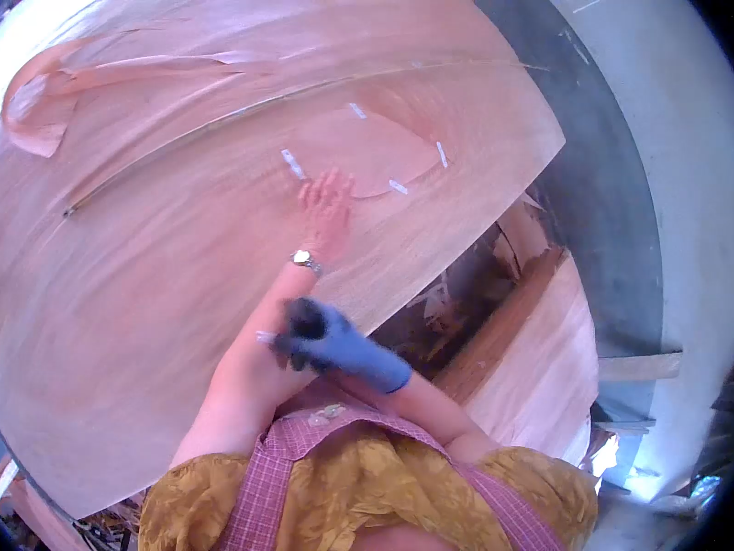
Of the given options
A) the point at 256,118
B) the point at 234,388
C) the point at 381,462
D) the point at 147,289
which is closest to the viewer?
the point at 381,462

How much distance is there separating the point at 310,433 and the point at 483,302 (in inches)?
60.34

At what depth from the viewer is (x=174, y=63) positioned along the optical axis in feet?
1.32

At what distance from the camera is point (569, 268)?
125.2 centimetres

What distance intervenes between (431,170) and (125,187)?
65.4 centimetres

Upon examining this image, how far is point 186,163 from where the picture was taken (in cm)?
40.0

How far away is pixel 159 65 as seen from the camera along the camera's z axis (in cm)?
38.7

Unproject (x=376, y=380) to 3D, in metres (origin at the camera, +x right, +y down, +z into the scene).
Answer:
(0.014, 0.132, 0.339)

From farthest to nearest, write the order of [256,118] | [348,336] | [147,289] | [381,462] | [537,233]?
[537,233]
[256,118]
[147,289]
[348,336]
[381,462]

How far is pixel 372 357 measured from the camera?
0.34 metres

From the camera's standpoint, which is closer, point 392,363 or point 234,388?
point 234,388

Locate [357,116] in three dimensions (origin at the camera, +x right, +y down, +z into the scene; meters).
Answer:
(-0.017, -0.342, 0.543)

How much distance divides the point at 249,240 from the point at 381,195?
0.29 meters

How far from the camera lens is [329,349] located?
329mm

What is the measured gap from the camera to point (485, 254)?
1666 mm

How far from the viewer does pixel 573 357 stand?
1.16m

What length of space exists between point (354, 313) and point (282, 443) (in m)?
0.36

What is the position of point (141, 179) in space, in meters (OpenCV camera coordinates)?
(-0.398, -0.167, 0.359)

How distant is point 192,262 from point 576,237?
90.88 inches

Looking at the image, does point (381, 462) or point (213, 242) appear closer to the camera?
point (381, 462)

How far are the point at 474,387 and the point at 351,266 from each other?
751 mm

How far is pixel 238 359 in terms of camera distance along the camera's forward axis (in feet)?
0.98
